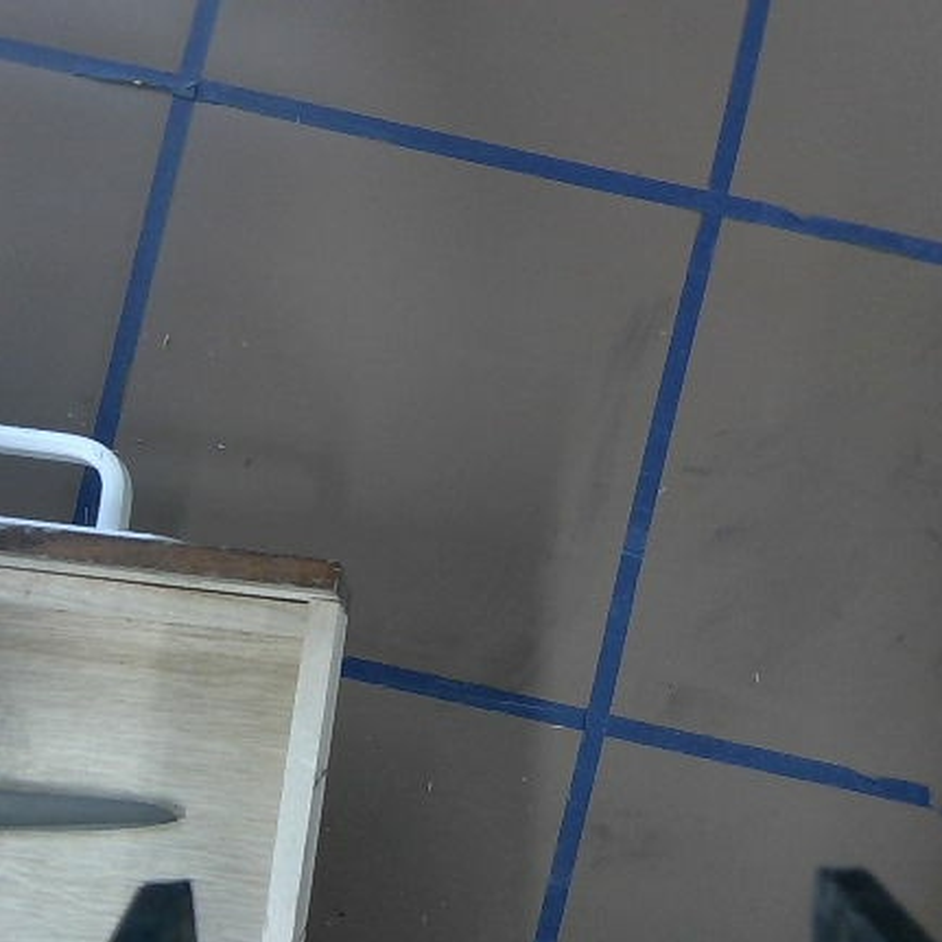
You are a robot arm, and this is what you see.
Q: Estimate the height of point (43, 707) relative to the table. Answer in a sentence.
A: It's 10.5 centimetres up.
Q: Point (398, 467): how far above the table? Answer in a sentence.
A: It's 0.0 centimetres up.
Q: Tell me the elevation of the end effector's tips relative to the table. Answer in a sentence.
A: I'd estimate 29.5 centimetres.
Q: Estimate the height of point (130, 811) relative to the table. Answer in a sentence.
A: Its height is 11.3 centimetres.
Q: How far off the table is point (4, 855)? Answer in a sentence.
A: It's 11.4 centimetres up.
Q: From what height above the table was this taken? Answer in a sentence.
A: The camera is at 45.6 centimetres.
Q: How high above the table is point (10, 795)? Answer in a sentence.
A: Its height is 11.5 centimetres.
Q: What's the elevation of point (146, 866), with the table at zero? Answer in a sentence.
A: It's 11.3 centimetres up.
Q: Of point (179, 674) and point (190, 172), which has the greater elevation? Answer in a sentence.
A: Point (179, 674) is higher.
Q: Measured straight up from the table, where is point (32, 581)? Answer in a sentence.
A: It's 12.6 centimetres up.
